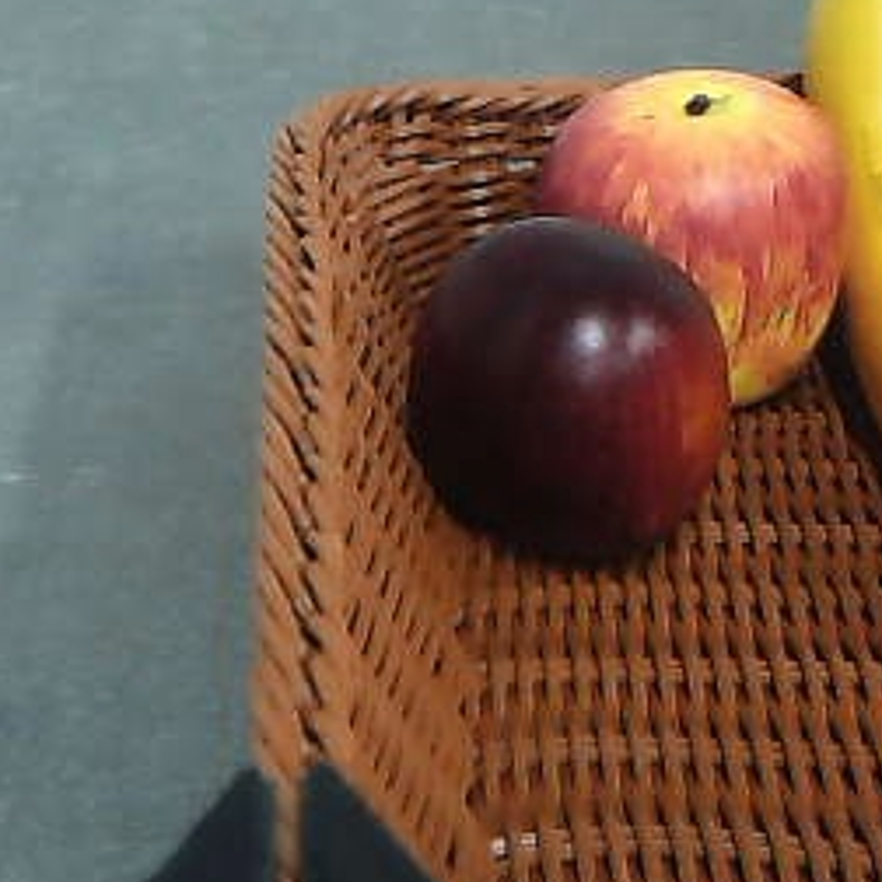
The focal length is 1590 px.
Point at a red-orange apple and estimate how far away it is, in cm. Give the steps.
Location: (708, 166)
Edges: (606, 91), (830, 307)
Apparent size = √((830 − 606)² + (307 − 91)²) = 311 px
Actual size ≈ 6.9 cm
Depth = focal length × actual size / apparent size = 1590 × 6.9 / 311 = 35.3 cm
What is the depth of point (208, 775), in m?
0.286
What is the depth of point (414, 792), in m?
0.239
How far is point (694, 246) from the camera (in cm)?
32.9
